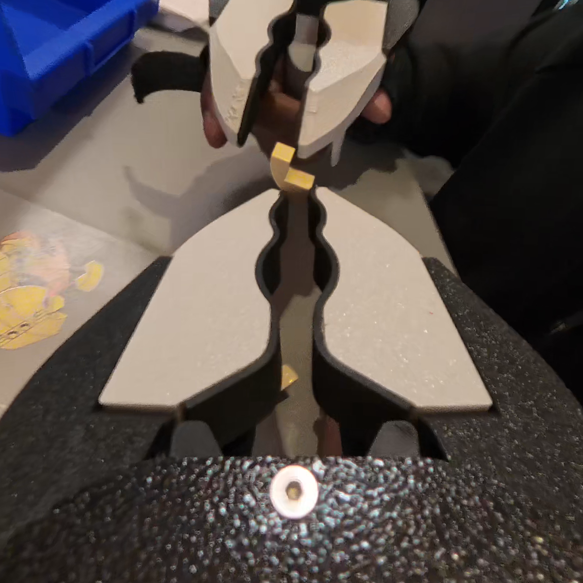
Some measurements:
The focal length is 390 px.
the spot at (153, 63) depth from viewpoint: 18.1 cm
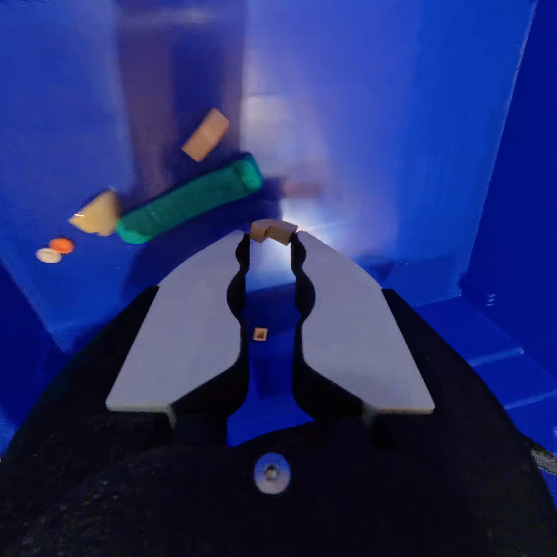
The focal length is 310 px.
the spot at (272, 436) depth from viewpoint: 16.2 cm
